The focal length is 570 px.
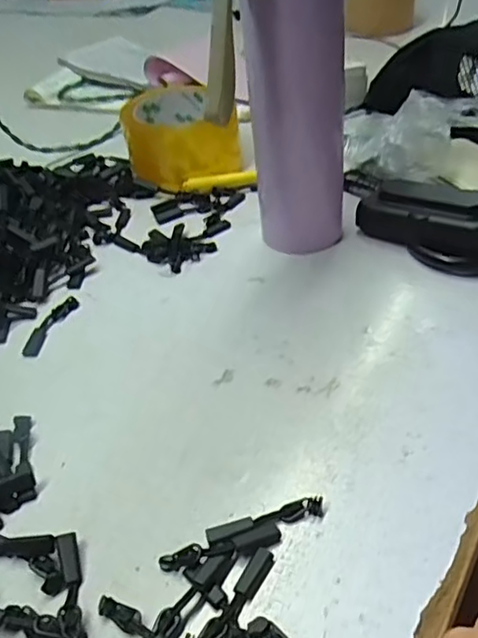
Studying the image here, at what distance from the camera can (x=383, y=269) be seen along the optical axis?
0.43 metres

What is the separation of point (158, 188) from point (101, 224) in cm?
6.5

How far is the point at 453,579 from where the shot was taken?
23.9 centimetres

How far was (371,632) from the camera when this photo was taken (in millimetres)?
225

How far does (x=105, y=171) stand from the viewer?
0.57 metres

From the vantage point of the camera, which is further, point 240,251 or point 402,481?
point 240,251

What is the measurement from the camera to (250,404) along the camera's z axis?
0.34 metres

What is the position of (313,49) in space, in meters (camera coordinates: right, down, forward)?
(0.047, -0.163, 0.376)

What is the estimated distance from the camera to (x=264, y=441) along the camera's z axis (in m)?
0.32

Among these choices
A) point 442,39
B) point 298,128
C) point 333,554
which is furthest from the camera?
point 442,39

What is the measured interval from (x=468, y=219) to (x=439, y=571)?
0.25 m

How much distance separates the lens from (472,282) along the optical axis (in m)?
0.40

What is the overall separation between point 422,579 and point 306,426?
0.349ft

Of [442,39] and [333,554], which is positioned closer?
[333,554]

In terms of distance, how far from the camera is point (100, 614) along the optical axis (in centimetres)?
24.5

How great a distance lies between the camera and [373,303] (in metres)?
0.39

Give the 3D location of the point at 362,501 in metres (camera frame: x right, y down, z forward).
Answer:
(0.062, 0.092, 0.276)

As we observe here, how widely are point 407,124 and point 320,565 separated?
36.6 centimetres

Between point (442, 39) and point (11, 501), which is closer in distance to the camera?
point (11, 501)

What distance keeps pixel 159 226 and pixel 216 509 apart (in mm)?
279

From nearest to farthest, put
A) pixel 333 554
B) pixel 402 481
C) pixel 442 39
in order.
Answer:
pixel 333 554 < pixel 402 481 < pixel 442 39

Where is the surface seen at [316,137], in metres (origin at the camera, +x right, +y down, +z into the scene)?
(0.056, -0.125, 0.421)

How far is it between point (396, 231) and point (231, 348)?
0.533 ft
